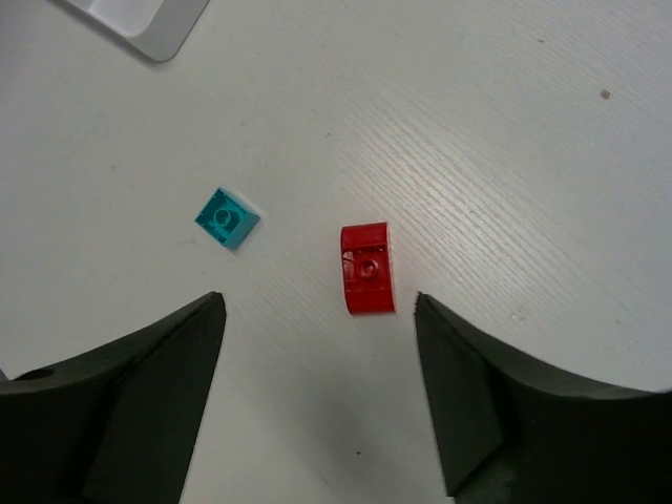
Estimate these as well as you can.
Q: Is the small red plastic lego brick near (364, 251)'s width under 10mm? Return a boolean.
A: False
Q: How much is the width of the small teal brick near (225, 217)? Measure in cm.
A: 3.7cm
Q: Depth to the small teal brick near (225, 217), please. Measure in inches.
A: 12.1in
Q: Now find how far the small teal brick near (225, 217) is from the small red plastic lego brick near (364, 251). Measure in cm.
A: 10.9cm
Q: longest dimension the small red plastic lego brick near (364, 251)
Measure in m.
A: 0.059m
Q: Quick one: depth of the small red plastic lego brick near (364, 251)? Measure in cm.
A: 27.9cm
